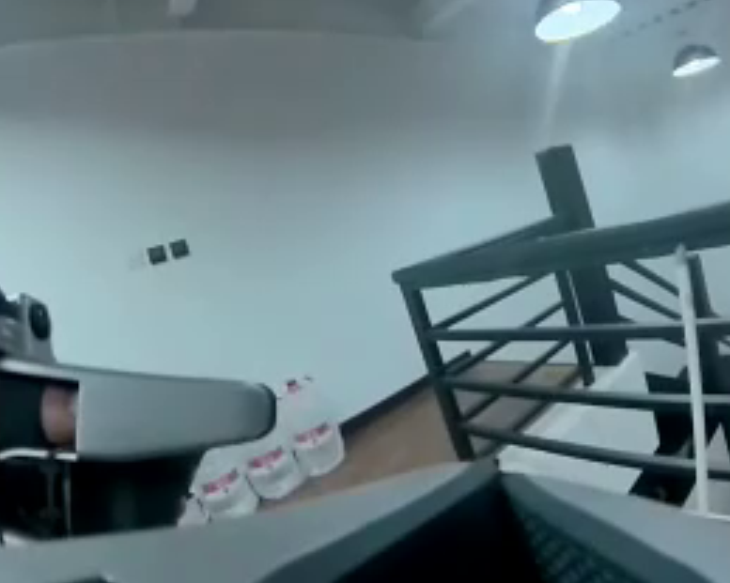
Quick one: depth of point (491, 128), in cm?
Approximately 367.4 centimetres.
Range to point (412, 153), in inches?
Depth: 128.5 inches.
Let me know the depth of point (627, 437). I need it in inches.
The camera is 77.1 inches from point (627, 437).
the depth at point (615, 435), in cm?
I'd say 190.3 centimetres.
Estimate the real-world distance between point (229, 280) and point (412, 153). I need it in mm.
Straight line: 1664 millimetres.
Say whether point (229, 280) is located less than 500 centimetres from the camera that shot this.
yes
